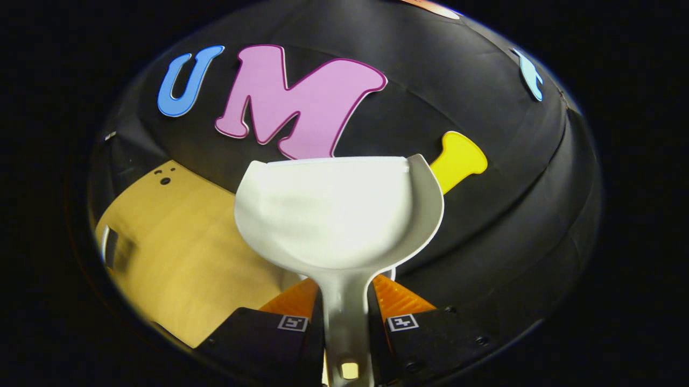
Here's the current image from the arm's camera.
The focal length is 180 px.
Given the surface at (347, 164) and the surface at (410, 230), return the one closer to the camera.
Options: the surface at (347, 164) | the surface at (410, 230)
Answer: the surface at (410, 230)
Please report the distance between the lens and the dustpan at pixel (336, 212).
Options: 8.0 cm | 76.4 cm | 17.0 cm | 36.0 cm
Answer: 17.0 cm
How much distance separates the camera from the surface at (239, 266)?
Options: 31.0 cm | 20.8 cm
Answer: 31.0 cm
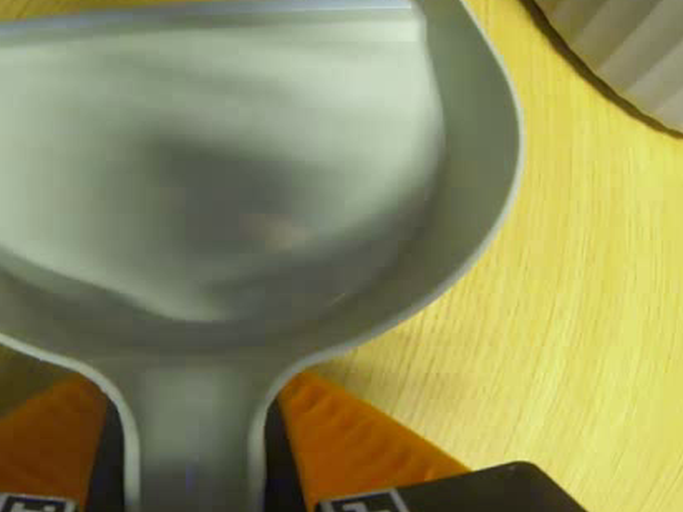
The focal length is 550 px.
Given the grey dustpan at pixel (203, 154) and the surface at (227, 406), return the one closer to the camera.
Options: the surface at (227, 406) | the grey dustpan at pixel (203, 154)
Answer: the surface at (227, 406)
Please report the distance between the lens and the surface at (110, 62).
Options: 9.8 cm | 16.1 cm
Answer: 16.1 cm
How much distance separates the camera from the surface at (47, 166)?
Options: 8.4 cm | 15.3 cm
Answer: 15.3 cm
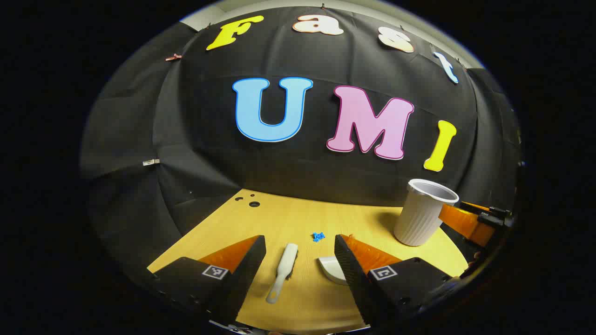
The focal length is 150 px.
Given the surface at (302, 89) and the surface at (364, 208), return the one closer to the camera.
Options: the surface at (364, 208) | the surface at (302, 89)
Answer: the surface at (302, 89)
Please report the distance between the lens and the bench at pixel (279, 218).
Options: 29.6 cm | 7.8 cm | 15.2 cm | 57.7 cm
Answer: 57.7 cm
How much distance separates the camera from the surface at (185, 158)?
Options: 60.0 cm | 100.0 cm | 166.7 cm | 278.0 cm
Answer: 60.0 cm
